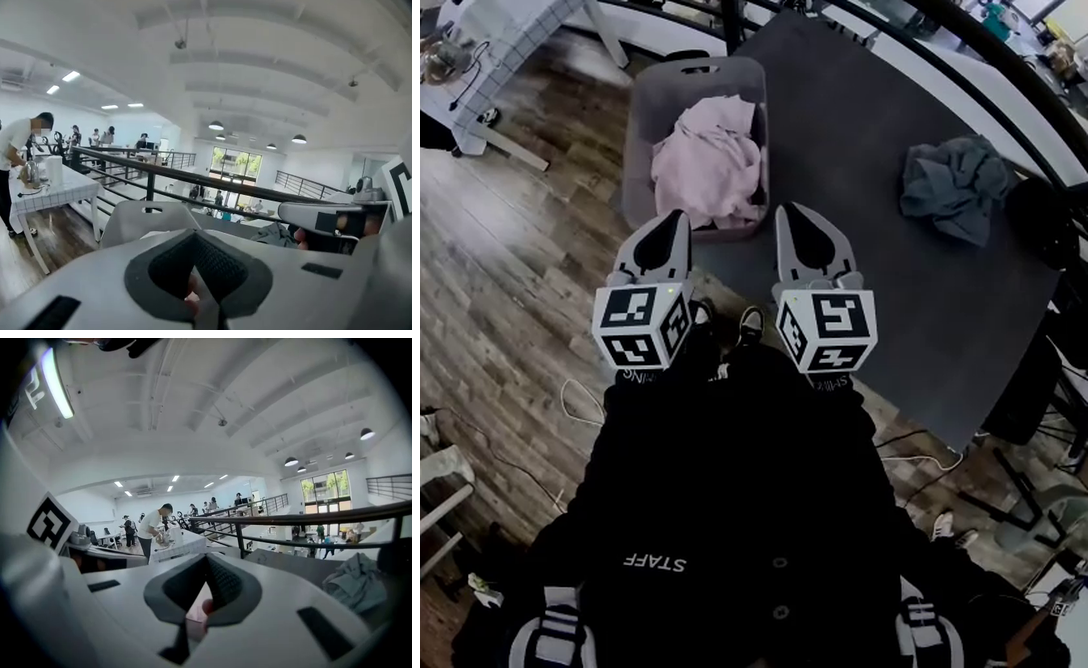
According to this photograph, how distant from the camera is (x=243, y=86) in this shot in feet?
12.51

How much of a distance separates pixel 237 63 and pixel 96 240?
439.1cm

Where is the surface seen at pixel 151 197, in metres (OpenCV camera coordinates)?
(-0.515, 0.313, 1.062)

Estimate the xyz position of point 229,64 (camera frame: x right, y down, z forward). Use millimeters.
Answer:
(711, -2730, 2831)

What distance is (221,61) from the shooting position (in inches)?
105.48

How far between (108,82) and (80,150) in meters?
1.27

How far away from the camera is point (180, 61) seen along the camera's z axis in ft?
9.12

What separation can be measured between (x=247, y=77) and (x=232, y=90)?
0.84 metres

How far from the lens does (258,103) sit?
4455 millimetres

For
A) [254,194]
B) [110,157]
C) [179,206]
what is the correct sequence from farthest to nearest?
[110,157] > [254,194] > [179,206]

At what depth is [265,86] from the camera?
3.48 metres

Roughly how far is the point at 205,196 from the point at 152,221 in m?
7.91

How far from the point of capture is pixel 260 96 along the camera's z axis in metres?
3.92

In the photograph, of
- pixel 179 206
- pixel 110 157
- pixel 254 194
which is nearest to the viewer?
pixel 179 206

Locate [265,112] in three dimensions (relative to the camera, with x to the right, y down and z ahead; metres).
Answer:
(2.654, -2.302, 5.006)

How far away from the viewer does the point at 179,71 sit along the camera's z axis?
3.35 meters

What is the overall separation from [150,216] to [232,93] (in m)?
4.71

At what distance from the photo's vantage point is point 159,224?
1.427 feet

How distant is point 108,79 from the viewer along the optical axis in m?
1.45

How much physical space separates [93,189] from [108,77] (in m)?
1.93

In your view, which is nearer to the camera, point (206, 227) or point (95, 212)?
point (206, 227)

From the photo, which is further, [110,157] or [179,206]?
[110,157]

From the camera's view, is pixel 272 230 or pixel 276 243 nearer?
pixel 276 243
